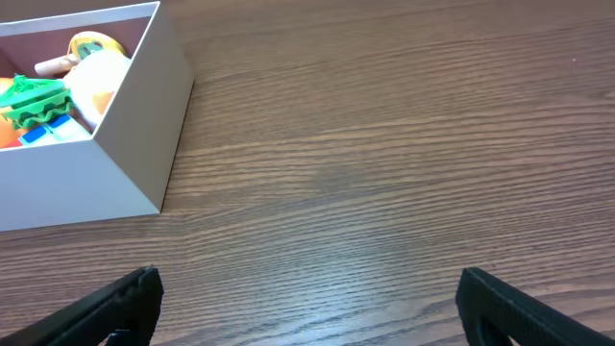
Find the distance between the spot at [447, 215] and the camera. 23.2 cm.
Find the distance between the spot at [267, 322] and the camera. 19.9 cm.
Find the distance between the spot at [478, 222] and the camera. 22.6 cm.
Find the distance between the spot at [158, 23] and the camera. 29.3 cm.
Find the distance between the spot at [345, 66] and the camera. 36.0 cm.
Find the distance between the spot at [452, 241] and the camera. 21.9 cm.
